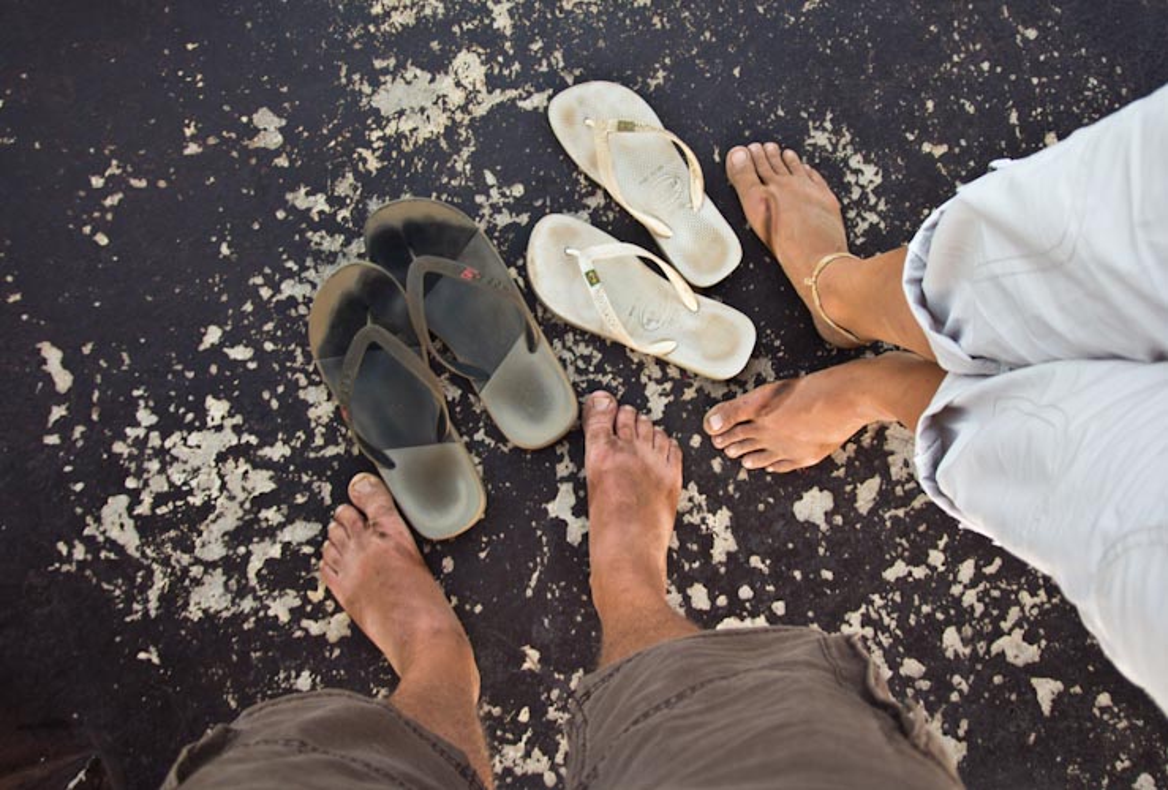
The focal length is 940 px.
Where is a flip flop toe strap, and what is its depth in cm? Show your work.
Pixel: (405, 362)
Endpoints: (359, 331), (441, 438)
Size in pixels = sqrt((441 - 359)**2 + (438 - 331)**2) = 135 px
Physical size ~ 12.8 cm
Distance from the camera = focal length * physical size / size in pixels = 940 * 12.8 / 135 = 89.1 cm
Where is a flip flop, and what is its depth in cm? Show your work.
Pixel: (394, 398)
Endpoints: (334, 275), (454, 534)
Size in pixels = sqrt((454 - 334)**2 + (534 - 275)**2) = 285 px
Physical size ~ 28.2 cm
Distance from the camera = focal length * physical size / size in pixels = 940 * 28.2 / 285 = 93.0 cm
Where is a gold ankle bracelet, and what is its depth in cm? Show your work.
Pixel: (816, 293)
Endpoints: (821, 258), (852, 342)
Size in pixels = sqrt((852 - 821)**2 + (342 - 258)**2) = 90 px
Physical size ~ 8.6 cm
Distance from the camera = focal length * physical size / size in pixels = 940 * 8.6 / 90 = 89.8 cm
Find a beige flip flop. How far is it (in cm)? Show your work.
Pixel: (634, 299)
Endpoints: (528, 242), (748, 361)
Size in pixels = sqrt((748 - 528)**2 + (361 - 242)**2) = 250 px
Physical size ~ 25.4 cm
Distance from the camera = focal length * physical size / size in pixels = 940 * 25.4 / 250 = 95.5 cm
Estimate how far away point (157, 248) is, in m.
0.953
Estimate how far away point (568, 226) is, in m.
0.962
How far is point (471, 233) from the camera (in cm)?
94.2
